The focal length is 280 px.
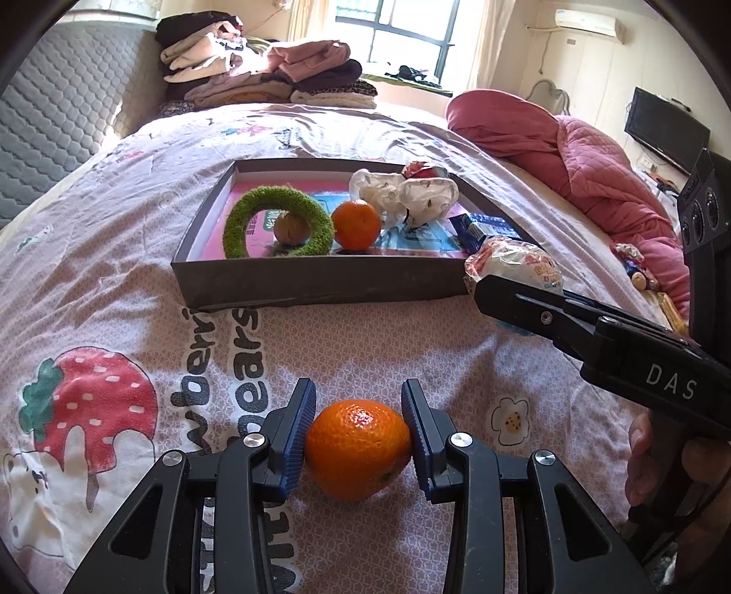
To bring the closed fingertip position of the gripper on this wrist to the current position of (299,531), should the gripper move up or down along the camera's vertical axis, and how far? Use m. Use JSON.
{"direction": "down", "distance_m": 0.054}

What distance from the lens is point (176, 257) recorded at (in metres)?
0.142

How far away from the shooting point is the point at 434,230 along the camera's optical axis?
26.8cm

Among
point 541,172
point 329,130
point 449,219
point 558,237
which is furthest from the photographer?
point 541,172

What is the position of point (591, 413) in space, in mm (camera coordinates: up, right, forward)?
(-72, 166, 143)

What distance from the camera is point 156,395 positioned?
0.356 feet

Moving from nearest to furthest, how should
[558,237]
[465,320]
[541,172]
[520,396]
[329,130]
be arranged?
[520,396], [465,320], [558,237], [329,130], [541,172]

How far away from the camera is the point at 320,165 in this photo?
31.7 cm

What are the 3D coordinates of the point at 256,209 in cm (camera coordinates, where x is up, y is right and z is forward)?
(7.2, -7.3, 17.6)

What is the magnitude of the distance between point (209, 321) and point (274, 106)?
2.749 ft

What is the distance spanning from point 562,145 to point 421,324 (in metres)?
0.876

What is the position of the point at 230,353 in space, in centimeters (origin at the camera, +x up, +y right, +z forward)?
(-2.2, -7.0, 13.9)

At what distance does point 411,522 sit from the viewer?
97 millimetres

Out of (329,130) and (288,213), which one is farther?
(329,130)

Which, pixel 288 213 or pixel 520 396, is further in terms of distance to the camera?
pixel 288 213

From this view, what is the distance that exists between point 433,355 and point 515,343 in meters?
0.068

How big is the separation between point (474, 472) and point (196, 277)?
164 mm

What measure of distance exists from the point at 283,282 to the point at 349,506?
0.408 ft

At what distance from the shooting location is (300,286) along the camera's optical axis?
0.546ft

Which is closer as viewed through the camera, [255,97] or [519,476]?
[519,476]

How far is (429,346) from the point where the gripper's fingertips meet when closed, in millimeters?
53

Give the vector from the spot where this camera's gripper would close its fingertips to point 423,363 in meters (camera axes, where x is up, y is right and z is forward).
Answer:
(0.007, 0.035, 0.022)

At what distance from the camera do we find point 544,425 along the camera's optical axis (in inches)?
5.32

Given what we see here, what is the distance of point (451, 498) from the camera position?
0.064m

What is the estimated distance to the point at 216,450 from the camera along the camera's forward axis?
10.3 centimetres

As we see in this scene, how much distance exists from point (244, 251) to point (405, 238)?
142 mm

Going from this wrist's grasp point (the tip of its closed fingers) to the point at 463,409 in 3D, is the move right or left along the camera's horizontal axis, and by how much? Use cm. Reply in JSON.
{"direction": "right", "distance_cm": 5.4}
